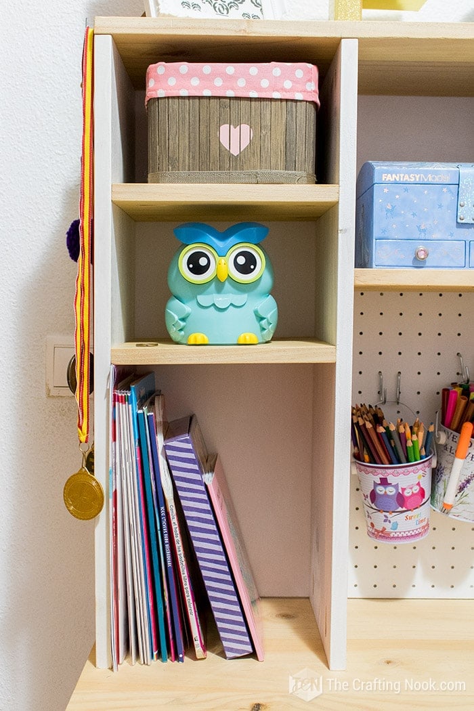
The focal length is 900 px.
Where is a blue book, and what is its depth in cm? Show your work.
Position in the image: (144, 563)
Opposite edges: (138, 377), (148, 663)
Size in pixels = sqrt((148 - 138)^2 + (663 - 377)^2) = 286 px
Physical size ≈ 30.1 cm
Distance = focal length * physical size / size in pixels = 900 * 30.1 / 286 = 94.7 cm
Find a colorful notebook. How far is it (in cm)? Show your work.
Position in the image: (205, 532)
Opposite edges: (175, 422), (240, 656)
Size in pixels = sqrt((240 - 175)^2 + (656 - 422)^2) = 243 px
Physical size ≈ 25.9 cm
Distance = focal length * physical size / size in pixels = 900 * 25.9 / 243 = 95.9 cm
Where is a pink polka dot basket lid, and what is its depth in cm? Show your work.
Position in the image: (233, 80)
Opposite edges: (147, 79), (316, 82)
Size in pixels = sqrt((316 - 147)^2 + (82 - 79)^2) = 169 px
Physical size ≈ 17.2 cm
Distance = focal length * physical size / size in pixels = 900 * 17.2 / 169 = 91.6 cm
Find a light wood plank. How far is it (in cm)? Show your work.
Position in the image: (225, 202)
Opposite edges: (112, 200), (336, 202)
Size in pixels = sqrt((336 - 112)^2 + (202 - 200)^2) = 224 px
Physical size ≈ 22.9 cm
Distance = focal length * physical size / size in pixels = 900 * 22.9 / 224 = 92.0 cm
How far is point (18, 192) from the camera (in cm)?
110.7
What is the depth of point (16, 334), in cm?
112.3
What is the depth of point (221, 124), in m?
0.921
